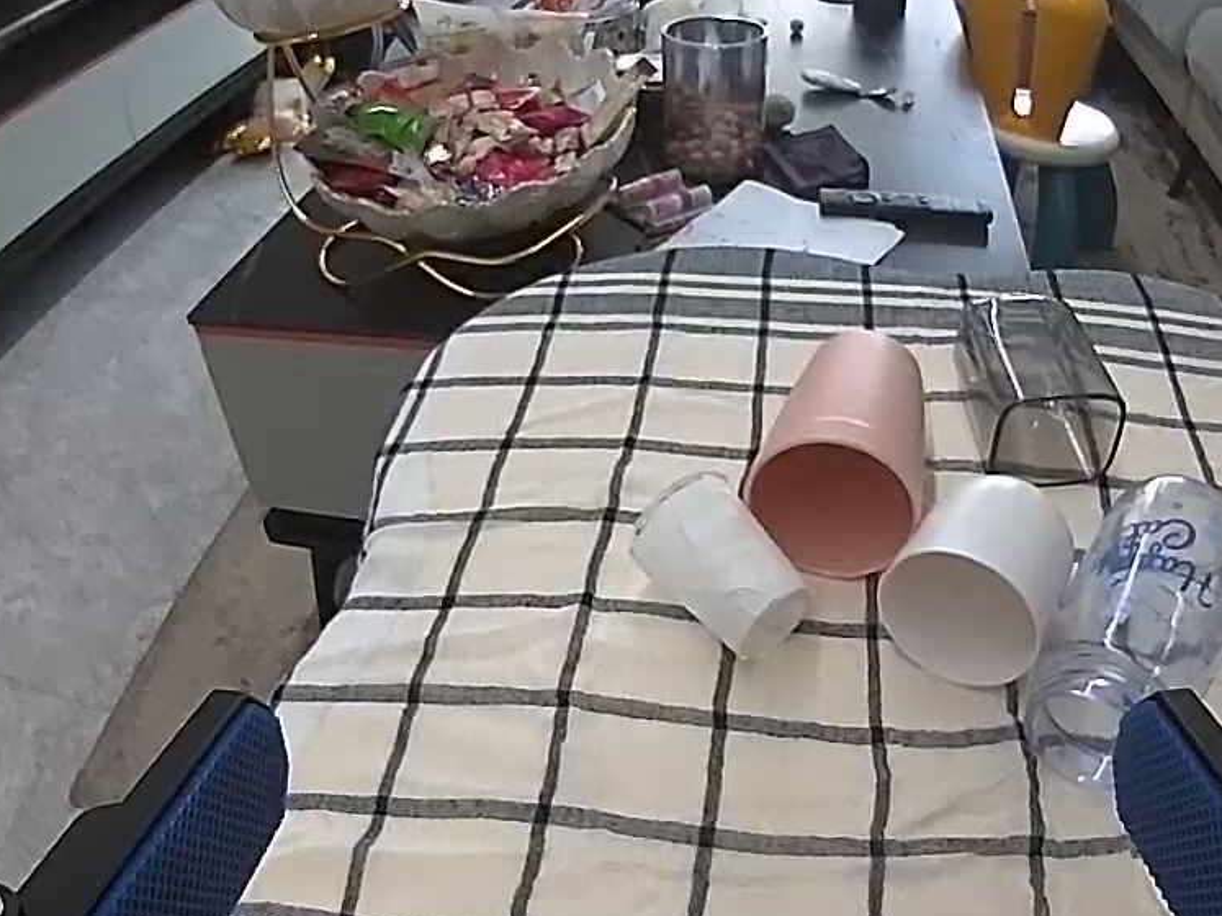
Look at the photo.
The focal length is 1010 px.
Which way should the camera pan to bring the white paper cup at [970, 591] to the centre of the view, right or left?
right

Is the left half of the image free of the pink cup at [843, 480]?
yes

